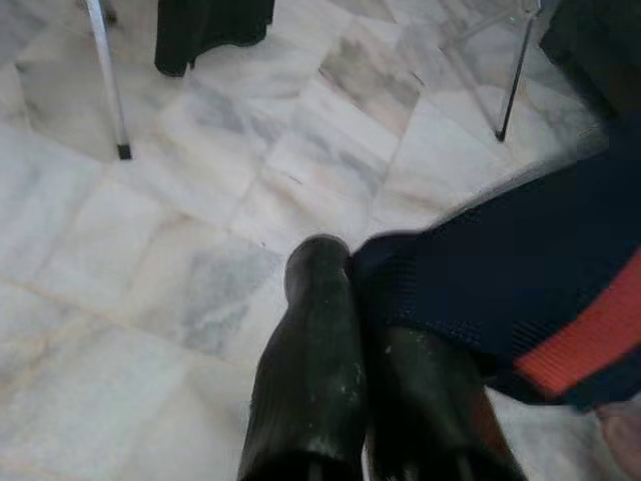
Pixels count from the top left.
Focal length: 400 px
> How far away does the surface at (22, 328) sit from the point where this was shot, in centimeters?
63.2 cm.
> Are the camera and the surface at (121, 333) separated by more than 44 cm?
Yes.
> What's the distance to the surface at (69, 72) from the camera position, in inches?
33.6 in.
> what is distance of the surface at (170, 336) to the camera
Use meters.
0.703 m.
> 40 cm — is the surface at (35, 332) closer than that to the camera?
No.
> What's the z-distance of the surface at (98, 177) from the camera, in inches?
30.5 in.
